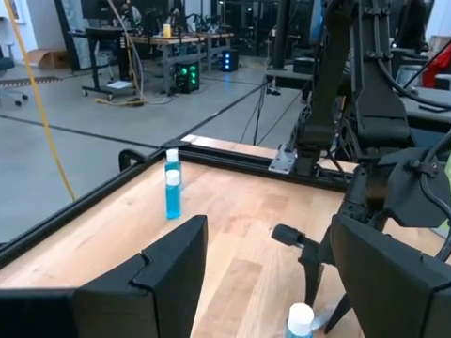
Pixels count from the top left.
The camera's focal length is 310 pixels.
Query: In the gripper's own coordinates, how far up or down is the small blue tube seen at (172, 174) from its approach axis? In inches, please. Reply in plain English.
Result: You'd move 5.2in down.
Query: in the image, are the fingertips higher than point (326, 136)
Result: No.
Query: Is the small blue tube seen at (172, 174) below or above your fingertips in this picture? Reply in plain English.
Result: In the picture, the small blue tube seen at (172, 174) is above the fingertips.
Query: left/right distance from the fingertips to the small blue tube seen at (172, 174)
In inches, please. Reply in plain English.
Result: Roughly 5.2in left.
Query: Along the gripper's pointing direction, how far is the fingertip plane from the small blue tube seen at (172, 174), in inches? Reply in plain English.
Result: 16.0in ahead.
